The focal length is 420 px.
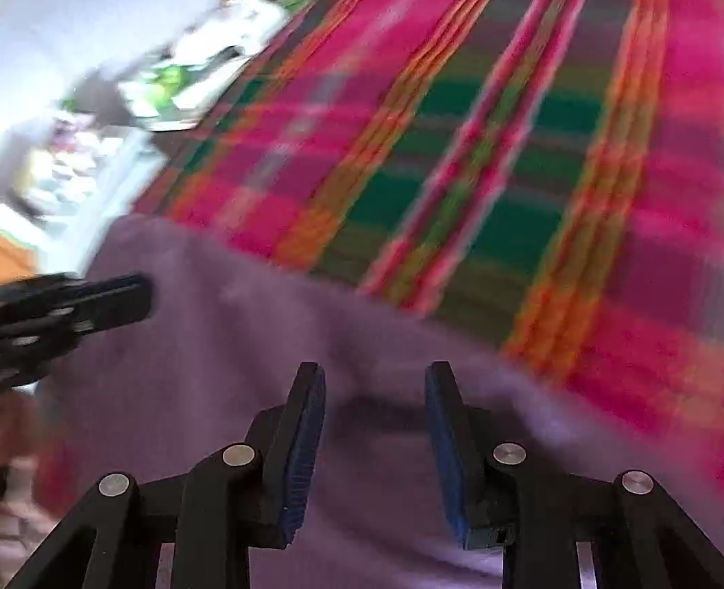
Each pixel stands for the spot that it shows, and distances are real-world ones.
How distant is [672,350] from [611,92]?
0.468 ft

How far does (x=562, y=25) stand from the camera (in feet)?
0.710

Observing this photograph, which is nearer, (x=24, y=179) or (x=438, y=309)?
(x=438, y=309)

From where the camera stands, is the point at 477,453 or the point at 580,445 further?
the point at 580,445

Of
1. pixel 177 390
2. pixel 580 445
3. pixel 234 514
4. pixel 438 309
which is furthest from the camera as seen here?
pixel 177 390

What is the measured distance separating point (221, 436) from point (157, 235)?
153 millimetres

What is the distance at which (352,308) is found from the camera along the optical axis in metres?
0.170

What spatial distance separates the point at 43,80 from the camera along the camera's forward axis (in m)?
0.890

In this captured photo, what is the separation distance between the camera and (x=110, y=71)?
105.2 cm

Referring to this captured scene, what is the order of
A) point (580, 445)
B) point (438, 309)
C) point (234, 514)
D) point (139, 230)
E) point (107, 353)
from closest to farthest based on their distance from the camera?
point (234, 514) → point (580, 445) → point (438, 309) → point (107, 353) → point (139, 230)

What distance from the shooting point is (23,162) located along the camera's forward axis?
94.5 cm

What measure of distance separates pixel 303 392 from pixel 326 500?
0.066 metres

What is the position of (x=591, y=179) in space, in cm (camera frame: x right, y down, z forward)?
(10.4, -5.1, 16.7)

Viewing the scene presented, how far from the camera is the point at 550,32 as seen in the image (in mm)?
219

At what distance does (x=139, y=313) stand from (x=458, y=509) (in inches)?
7.36

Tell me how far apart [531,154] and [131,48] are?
4.670 feet

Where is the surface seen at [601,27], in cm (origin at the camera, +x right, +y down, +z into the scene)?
(15.5, -17.1, 20.1)

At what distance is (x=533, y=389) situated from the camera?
4.80 inches

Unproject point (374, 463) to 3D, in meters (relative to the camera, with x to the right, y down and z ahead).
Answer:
(0.004, 0.061, 0.144)

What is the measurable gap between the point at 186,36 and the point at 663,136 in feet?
3.199

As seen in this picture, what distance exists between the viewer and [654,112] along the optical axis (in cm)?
16.3

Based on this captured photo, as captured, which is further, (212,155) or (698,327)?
(212,155)

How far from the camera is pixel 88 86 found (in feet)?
3.336
